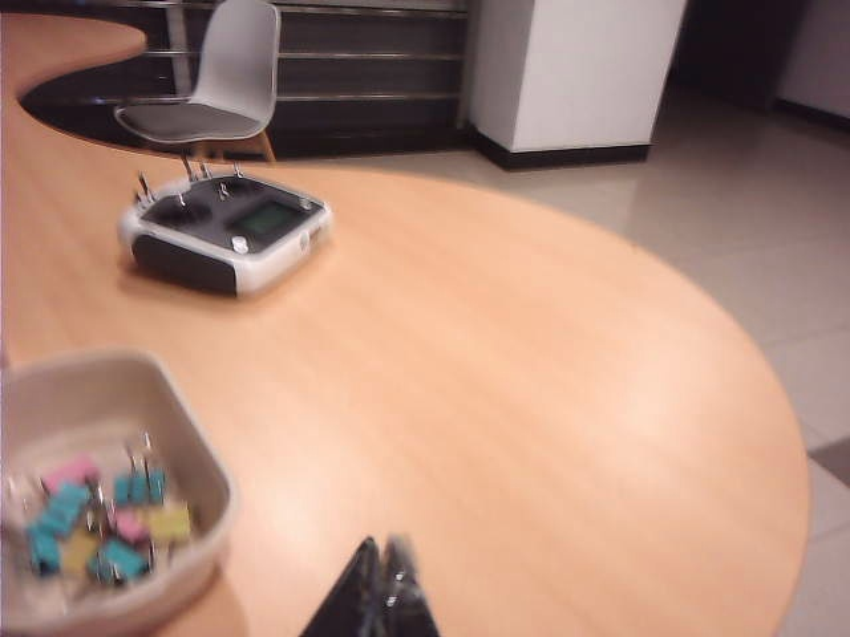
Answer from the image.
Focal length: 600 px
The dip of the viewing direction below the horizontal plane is 31°.
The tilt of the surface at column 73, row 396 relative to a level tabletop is 70°.
